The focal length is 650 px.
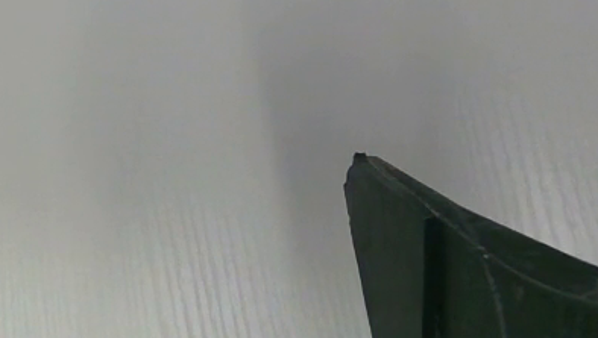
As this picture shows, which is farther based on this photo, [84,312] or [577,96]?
[84,312]

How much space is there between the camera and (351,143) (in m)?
0.25

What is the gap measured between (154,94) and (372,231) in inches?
6.31

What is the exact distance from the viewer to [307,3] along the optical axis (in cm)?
26.0

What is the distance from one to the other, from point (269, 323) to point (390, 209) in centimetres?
14.6

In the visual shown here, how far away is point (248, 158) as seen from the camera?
0.26 metres

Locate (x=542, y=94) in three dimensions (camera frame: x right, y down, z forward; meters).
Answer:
(0.082, -0.027, 0.243)

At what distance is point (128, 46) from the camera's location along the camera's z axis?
273 millimetres

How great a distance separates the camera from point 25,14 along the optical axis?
284 millimetres

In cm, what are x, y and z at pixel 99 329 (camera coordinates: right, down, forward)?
(-8.3, 6.7, 27.0)

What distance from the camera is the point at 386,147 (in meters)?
0.25

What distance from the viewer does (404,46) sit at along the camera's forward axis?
0.827 feet

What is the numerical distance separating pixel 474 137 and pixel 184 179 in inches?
4.34

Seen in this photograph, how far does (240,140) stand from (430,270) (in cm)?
16.4

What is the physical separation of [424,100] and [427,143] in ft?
0.05

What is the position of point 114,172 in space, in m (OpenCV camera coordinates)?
(-0.079, 0.002, 0.272)

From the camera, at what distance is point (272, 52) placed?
261 mm

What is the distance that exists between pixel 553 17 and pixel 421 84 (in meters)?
0.05

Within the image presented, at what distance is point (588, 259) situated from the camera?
239mm
